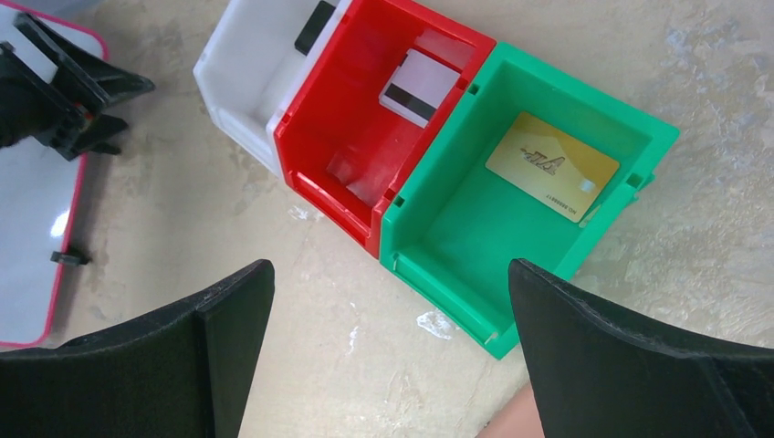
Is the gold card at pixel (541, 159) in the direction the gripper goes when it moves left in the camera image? No.
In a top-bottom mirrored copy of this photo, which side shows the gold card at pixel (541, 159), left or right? Right.
